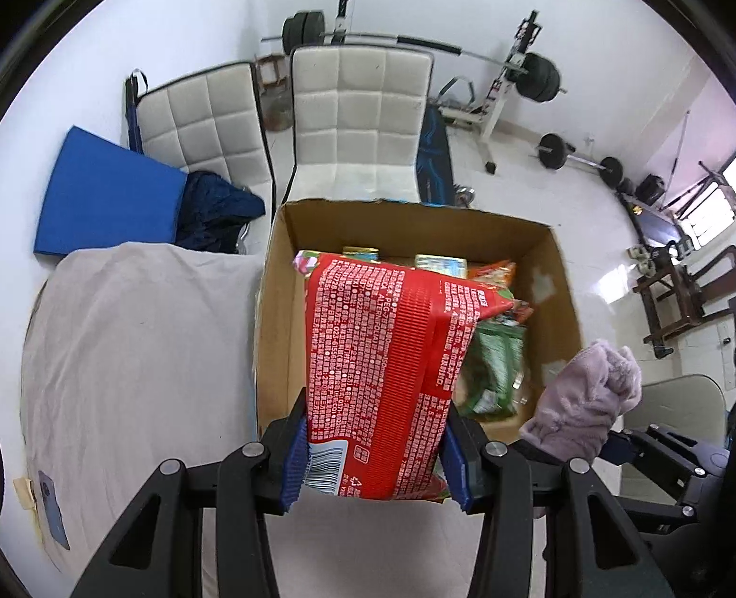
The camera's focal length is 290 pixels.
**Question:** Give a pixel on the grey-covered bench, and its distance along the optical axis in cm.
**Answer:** <133, 355>, 33.6 cm

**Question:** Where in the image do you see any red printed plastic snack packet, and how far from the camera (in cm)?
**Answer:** <384, 374>, 8.6 cm

